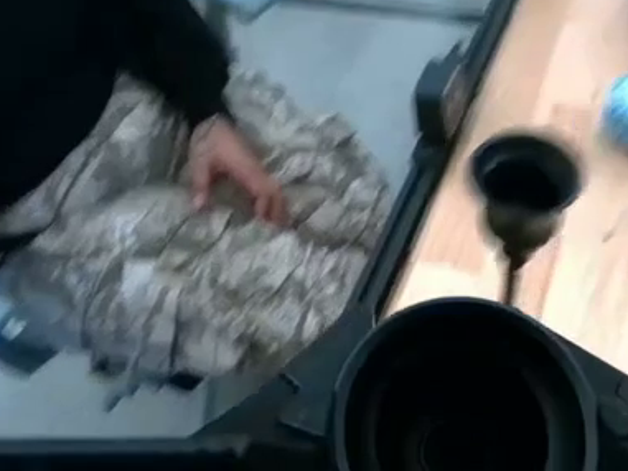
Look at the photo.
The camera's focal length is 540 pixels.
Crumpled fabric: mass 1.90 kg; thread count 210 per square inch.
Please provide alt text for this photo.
A person's hand rests on a bundle of crumpled, mottled fabric beside a light wooden surface, with dark round objects in the foreground.
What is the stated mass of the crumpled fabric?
1.90 kg
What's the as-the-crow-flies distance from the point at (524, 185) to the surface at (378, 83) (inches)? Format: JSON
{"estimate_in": 64.7}
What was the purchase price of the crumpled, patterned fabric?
The price of the fabric cannot be determined from the photo.
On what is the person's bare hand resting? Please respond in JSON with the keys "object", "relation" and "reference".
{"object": "hand", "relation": "on", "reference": "crumpled fabric"}
